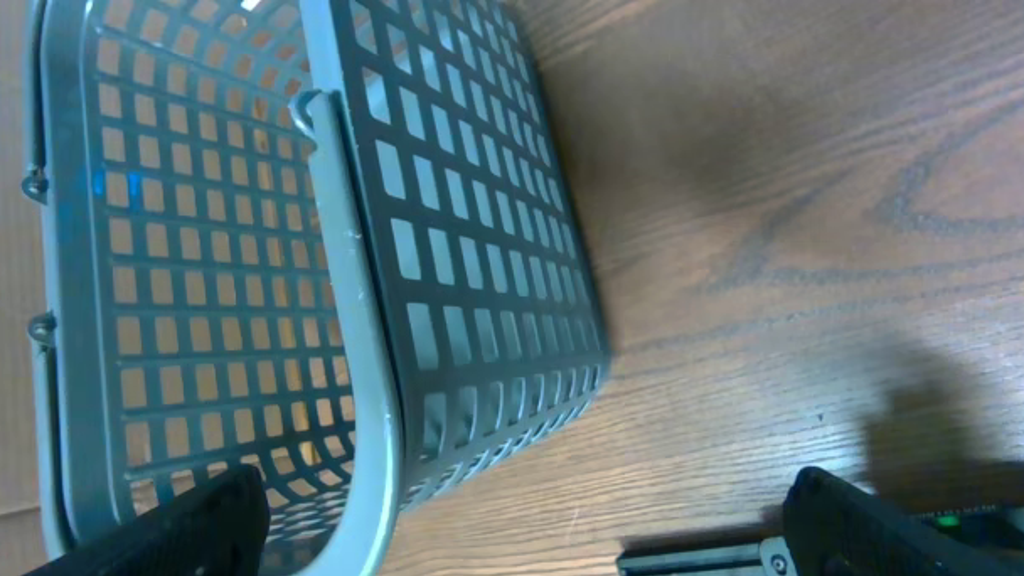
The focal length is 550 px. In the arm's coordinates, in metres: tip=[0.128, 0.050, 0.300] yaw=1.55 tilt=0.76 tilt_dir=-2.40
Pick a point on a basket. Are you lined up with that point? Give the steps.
Basket: at (410, 373)
Going straight down, the gripper lands at: (780, 386)
Offset right in the image ≈ -0.071 m
Offset up in the image ≈ 0.017 m
Image right, in the arm's axes = (cos(yaw), sin(yaw)) = (cos(1.55), sin(1.55)) = (0.021, 1.000)
Image up, in the arm's axes = (-sin(yaw), cos(yaw)) = (-1.000, 0.021)
Move = offset right × image right + offset up × image up = -0.071 × (0.021, 1.000) + 0.017 × (-1.000, 0.021) = (-0.018, -0.071) m
Goal = tip + move = (0.128, 0.050) + (-0.018, -0.071) = (0.110, -0.021) m
Length of the move = √((-0.018)² + (-0.071)²) = 0.073 m
Lined up (within 0.02 m)? 0.073 ≥ 0.02, so no
